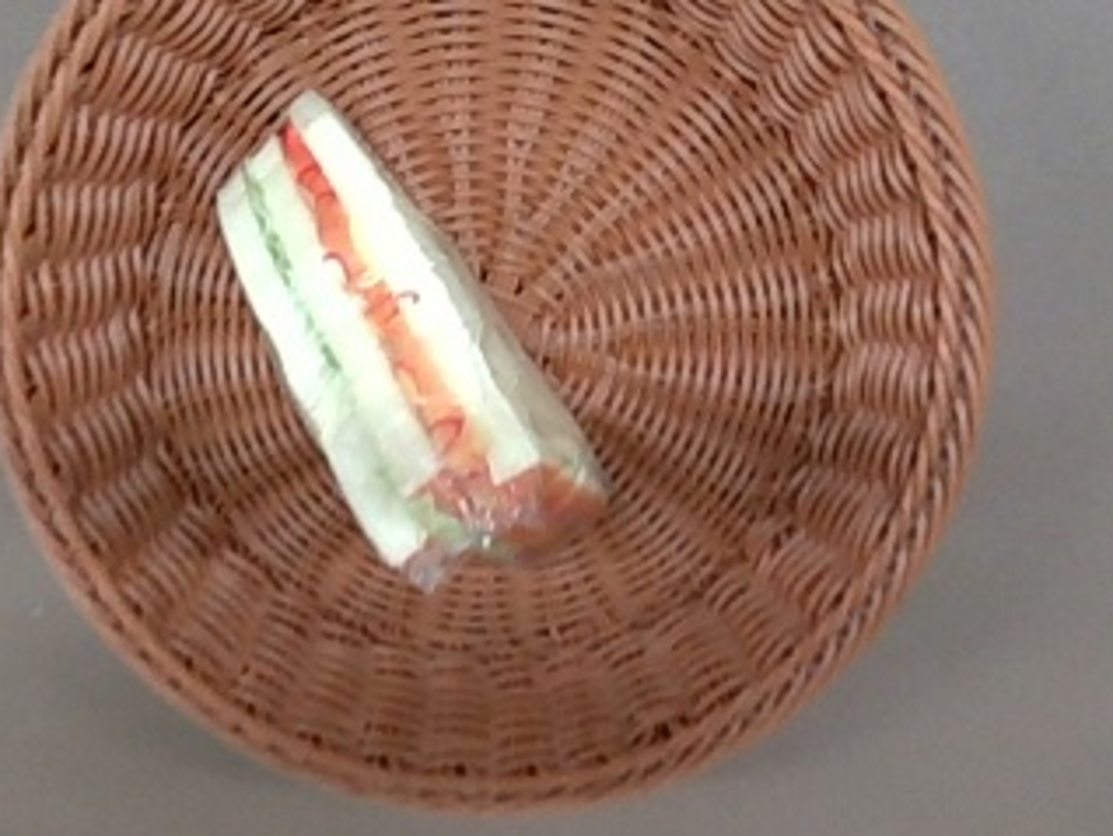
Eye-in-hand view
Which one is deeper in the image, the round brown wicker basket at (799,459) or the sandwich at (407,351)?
the round brown wicker basket

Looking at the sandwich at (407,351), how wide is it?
2.2 in

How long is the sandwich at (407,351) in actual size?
5.7 in

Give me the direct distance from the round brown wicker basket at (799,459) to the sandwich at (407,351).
6.0 in

